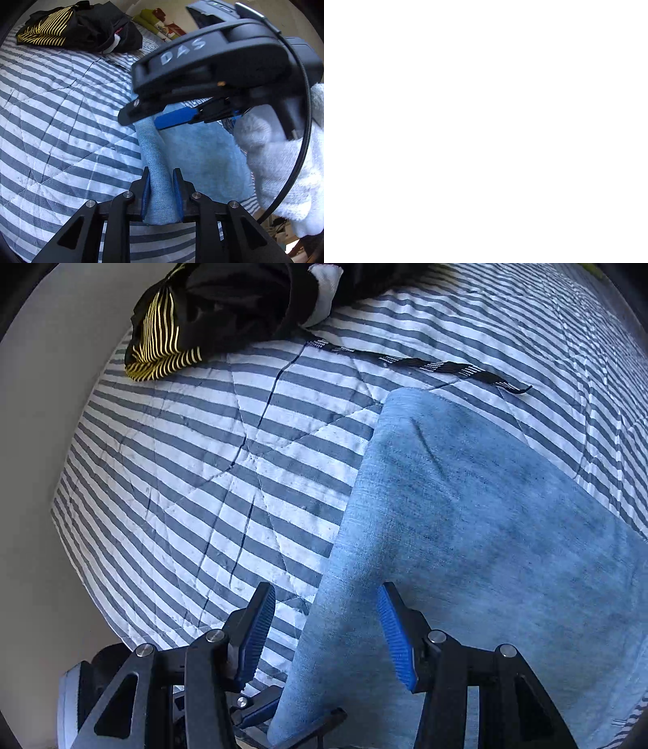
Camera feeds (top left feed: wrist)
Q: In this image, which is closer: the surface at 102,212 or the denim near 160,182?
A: The surface at 102,212
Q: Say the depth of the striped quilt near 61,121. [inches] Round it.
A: 4 inches
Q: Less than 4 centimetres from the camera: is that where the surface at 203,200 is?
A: No
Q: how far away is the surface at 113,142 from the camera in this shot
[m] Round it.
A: 0.16 metres
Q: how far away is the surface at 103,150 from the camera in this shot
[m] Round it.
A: 0.14 metres
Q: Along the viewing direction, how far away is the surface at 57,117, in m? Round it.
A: 0.11 metres
